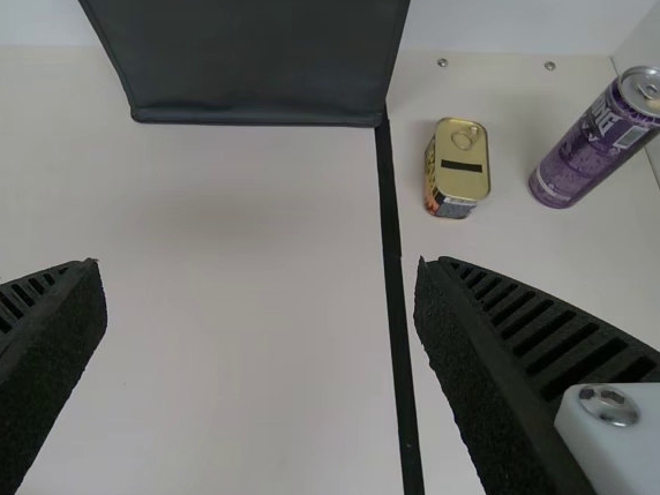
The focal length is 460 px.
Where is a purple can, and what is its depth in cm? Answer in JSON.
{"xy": [598, 137], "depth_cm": 39.8}
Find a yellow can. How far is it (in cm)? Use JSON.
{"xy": [456, 167], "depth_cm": 46.0}
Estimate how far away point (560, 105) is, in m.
0.560
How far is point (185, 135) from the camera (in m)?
0.529
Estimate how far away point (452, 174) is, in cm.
45.7
